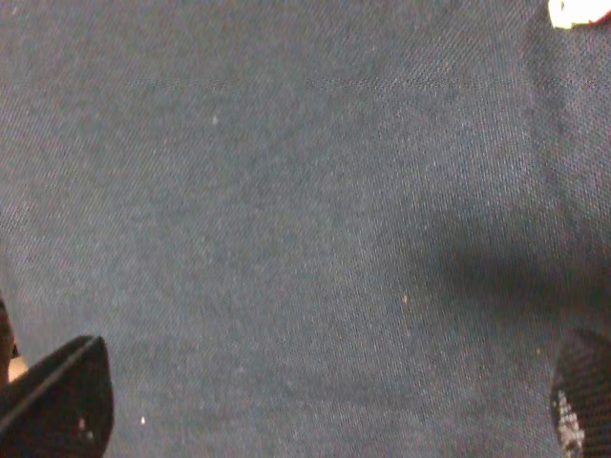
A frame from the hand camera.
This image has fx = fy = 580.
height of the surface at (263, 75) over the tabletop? 0.0 cm.
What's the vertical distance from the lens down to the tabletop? 28.0 cm.
